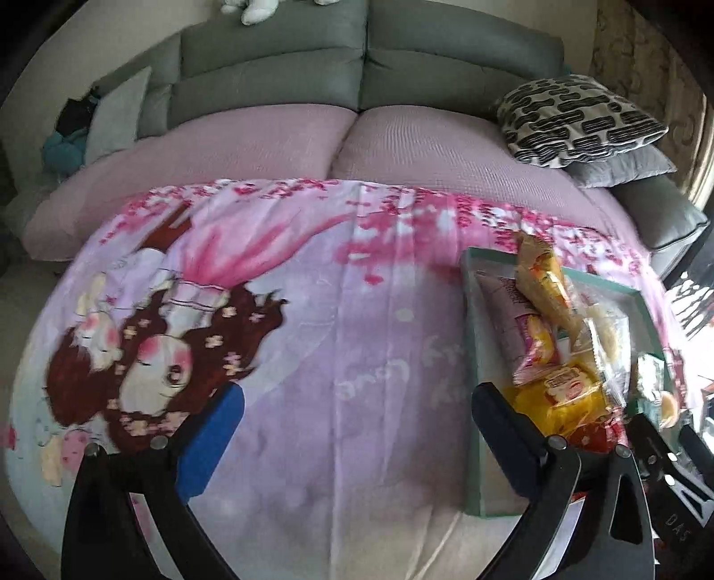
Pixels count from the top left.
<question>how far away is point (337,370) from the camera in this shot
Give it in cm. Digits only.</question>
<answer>20.1</answer>
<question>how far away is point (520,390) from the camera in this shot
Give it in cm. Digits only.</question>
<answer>16.1</answer>
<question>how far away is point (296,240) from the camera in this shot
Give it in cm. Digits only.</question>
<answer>28.2</answer>
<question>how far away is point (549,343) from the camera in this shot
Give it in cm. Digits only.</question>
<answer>17.5</answer>
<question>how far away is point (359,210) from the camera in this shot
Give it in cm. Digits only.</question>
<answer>31.2</answer>
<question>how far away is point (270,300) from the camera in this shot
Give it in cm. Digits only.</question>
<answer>23.7</answer>
